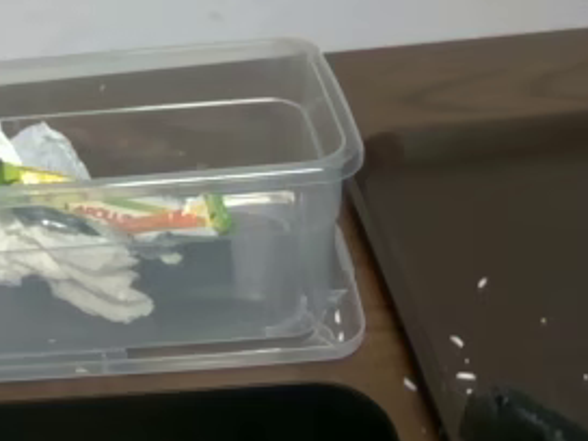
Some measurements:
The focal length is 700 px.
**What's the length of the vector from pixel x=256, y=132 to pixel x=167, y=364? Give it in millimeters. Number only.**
141

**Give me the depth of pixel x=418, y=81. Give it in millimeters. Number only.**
564

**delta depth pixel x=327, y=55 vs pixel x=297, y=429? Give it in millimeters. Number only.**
348

